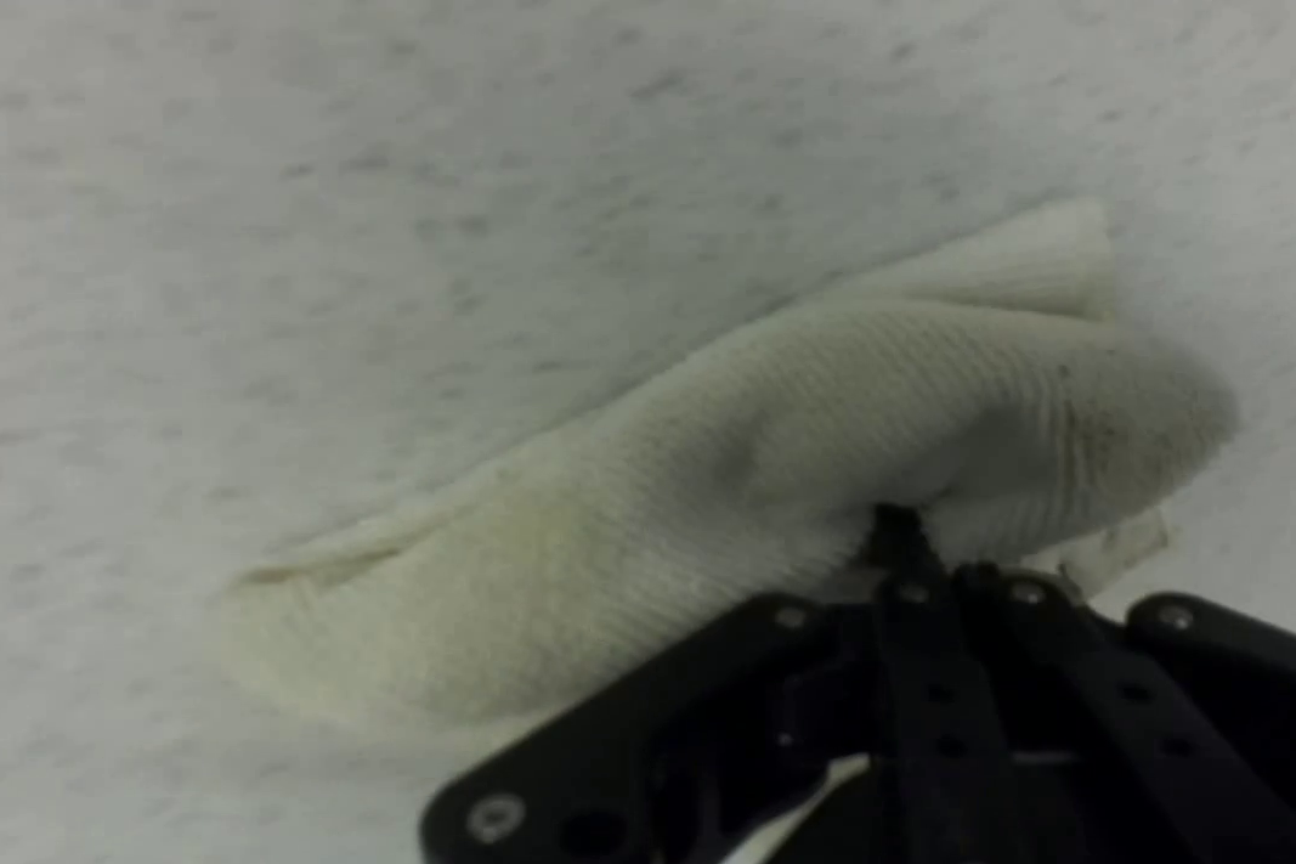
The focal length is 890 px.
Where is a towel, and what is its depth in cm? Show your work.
Position in the image: (552, 582)
Edge pixels: (267, 694), (1187, 355)
Size in pixels = √((1187 − 267)² + (694 − 355)²) = 980 px
Physical size ≈ 16.6 cm
Depth = focal length × physical size ÷ size in pixels = 890 × 16.6 ÷ 980 = 15.1 cm
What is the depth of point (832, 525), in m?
0.156
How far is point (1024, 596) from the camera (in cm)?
12.6
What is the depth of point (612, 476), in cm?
14.3
